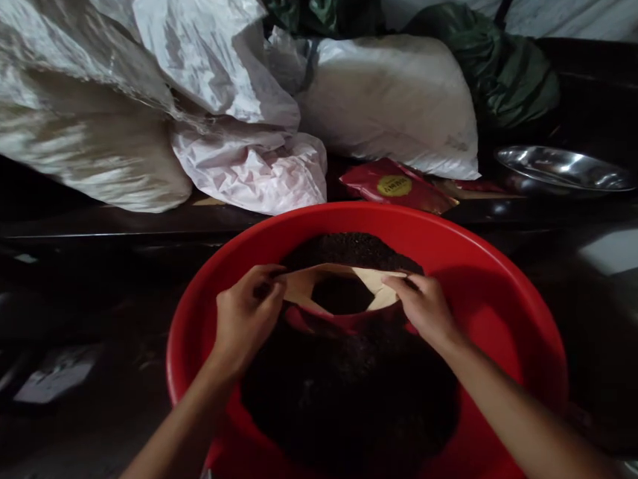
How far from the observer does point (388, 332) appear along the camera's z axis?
557mm

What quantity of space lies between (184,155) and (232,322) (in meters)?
0.605

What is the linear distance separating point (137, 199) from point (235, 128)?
14.66 inches

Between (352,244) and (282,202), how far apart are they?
0.801 ft

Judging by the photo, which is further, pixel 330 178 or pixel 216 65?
pixel 330 178

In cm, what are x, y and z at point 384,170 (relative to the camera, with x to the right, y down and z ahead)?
(20.4, -28.4, 69.6)

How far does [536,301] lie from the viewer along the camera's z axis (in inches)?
15.99

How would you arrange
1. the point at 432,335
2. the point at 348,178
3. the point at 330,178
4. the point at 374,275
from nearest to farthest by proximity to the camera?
the point at 432,335
the point at 374,275
the point at 348,178
the point at 330,178

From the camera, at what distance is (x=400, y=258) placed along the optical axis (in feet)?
2.241

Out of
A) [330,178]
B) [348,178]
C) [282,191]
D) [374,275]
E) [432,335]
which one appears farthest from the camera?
[330,178]

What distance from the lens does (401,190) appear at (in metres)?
0.665

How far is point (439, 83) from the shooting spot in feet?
2.152

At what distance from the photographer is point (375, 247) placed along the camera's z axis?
0.671 m

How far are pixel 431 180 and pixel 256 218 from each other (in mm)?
645

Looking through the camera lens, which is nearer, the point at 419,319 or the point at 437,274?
the point at 419,319

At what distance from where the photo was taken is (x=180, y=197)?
2.467ft

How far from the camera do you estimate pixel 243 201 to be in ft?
2.292

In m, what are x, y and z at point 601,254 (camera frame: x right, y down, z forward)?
(1.327, 0.093, 0.969)

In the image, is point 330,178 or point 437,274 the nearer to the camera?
point 437,274

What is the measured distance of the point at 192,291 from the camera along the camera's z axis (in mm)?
456

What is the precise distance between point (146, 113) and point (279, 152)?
32.9 centimetres

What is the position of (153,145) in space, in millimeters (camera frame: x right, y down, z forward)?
(-426, -326, 640)

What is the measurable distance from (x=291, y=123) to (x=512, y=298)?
2.493ft
